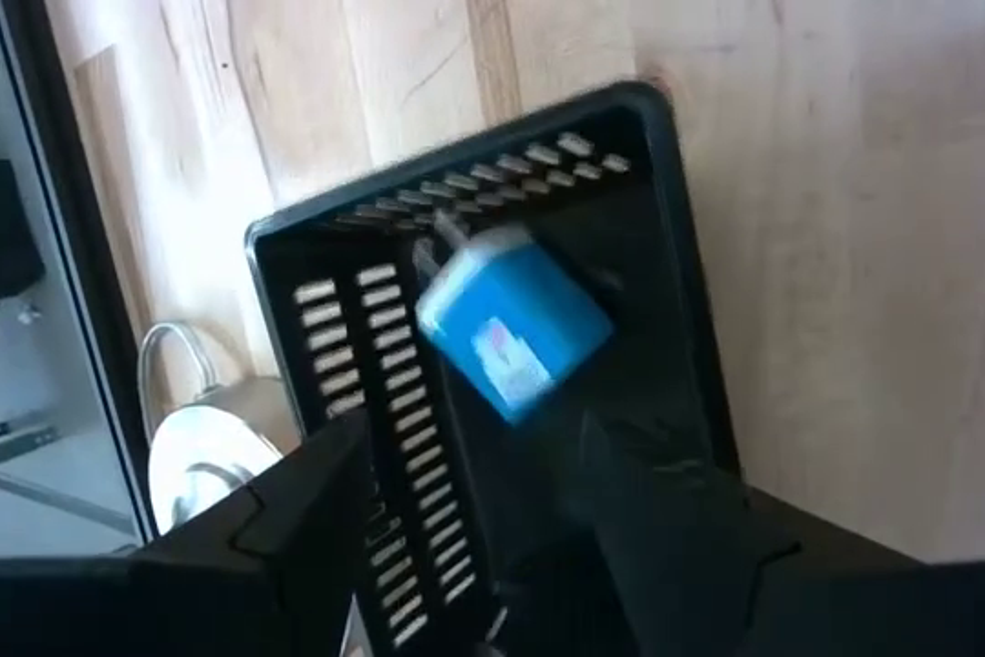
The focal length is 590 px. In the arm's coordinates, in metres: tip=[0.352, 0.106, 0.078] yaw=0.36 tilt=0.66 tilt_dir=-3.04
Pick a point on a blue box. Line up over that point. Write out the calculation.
Blue box: pixel (515, 329)
Spot straight below the gripper: (614, 363)
Offset right in the picture ≈ -0.013 m
Offset up in the picture ≈ 0.013 m
Picture right, in the arm's axes = (cos(yaw), sin(yaw)) = (cos(0.36), sin(0.36)) = (0.936, 0.352)
Picture up, in the arm's axes = (-sin(yaw), cos(yaw)) = (-0.352, 0.936)
Move = offset right × picture right + offset up × picture up = -0.013 × (0.936, 0.352) + 0.013 × (-0.352, 0.936) = (-0.017, 0.008) m
Target = tip + move = (0.352, 0.106) + (-0.017, 0.008) = (0.335, 0.114) m
Distance to move = √((-0.017)² + 0.008²) = 0.019 m
Lined up before moving (within 0.02 m)? 0.019 < 0.02, so yes
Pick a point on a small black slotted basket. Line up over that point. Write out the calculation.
Small black slotted basket: pixel (424, 406)
Spot straight below the gripper: (614, 363)
Offset right in the picture ≈ -0.058 m
Offset up in the picture ≈ -0.020 m
Picture right, in the arm's axes = (cos(yaw), sin(yaw)) = (cos(0.36), sin(0.36)) = (0.936, 0.352)
Picture up, in the arm's axes = (-sin(yaw), cos(yaw)) = (-0.352, 0.936)
Move = offset right × picture right + offset up × picture up = -0.058 × (0.936, 0.352) + (-0.020) × (-0.352, 0.936) = (-0.047, -0.039) m
Target = tip + move = (0.352, 0.106) + (-0.047, -0.039) = (0.305, 0.067) m
Distance to move = √((-0.047)² + (-0.039)²) = 0.061 m
Lined up before moving (within 0.02 m)? 0.061 ≥ 0.02, so no
